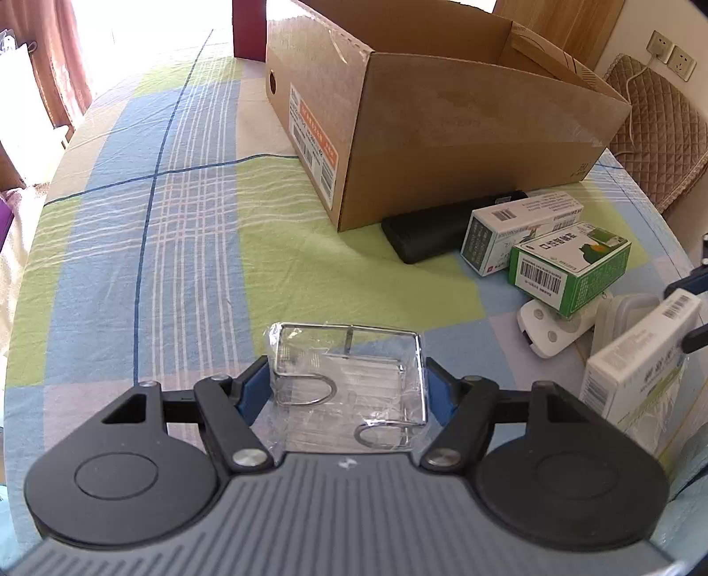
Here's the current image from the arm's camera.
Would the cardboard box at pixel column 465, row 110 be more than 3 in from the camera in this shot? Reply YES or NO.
YES.
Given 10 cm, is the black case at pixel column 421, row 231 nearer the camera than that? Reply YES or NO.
NO.
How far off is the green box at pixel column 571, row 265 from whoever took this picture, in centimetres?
Close to 17.6 cm.
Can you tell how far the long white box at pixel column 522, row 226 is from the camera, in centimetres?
It's roughly 20.1 cm from the lens.
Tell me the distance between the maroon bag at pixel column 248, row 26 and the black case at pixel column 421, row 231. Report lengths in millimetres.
Just about 368 mm.
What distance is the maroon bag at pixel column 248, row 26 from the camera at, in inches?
That's 12.8 in.
